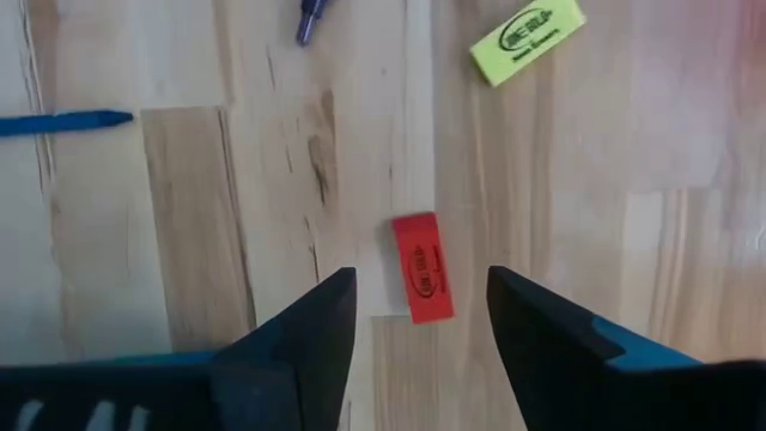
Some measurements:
If the goal is to get the yellow eraser at 548,19 nearer the photo's vertical midline, should I tap its right or left side?
Right
Working rightmost-first in the camera view, which should be grasped before the other, the yellow eraser at 548,19 or the red eraser at 415,229?
The yellow eraser
To drag a selection box from the center of the red eraser at 415,229 to the center of the yellow eraser at 548,19 in top-origin pixel coordinates, would the y displacement be positive or negative?
Negative
